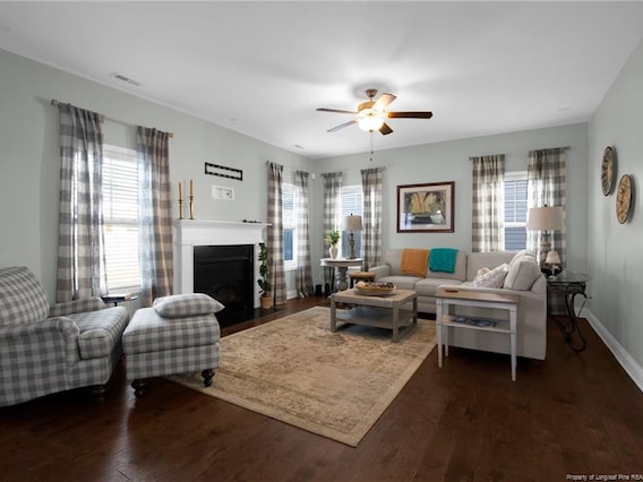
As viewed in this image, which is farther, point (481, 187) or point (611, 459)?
point (481, 187)

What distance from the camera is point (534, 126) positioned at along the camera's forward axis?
4889 millimetres

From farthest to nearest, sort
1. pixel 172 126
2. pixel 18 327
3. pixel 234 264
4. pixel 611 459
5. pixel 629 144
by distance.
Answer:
1. pixel 234 264
2. pixel 172 126
3. pixel 629 144
4. pixel 18 327
5. pixel 611 459

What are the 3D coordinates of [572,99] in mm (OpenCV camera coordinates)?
(2932, -1660, 3886)

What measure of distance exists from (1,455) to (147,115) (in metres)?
3.41

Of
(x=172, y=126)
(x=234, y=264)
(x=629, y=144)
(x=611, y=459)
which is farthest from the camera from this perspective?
(x=234, y=264)

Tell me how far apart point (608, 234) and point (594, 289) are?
107 cm

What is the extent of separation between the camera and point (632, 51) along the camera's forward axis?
2.84 metres

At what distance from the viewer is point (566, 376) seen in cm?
276

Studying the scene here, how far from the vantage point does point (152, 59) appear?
10.1ft

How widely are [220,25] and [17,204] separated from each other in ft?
7.69

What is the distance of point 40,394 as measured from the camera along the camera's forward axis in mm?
2275

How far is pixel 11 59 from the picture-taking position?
2.95 m

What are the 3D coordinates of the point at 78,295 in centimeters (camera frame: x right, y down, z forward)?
(-235, 53, 329)

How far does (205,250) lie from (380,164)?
3527mm

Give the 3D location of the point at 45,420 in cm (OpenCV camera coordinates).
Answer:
(-178, 116, 220)

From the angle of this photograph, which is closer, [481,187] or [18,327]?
[18,327]

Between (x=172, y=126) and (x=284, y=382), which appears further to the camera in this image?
(x=172, y=126)

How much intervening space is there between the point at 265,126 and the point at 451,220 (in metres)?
3.35

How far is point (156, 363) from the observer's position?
251 cm

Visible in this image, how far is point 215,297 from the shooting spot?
186 inches

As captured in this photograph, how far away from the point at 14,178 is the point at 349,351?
3413mm

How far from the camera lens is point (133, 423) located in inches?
84.8
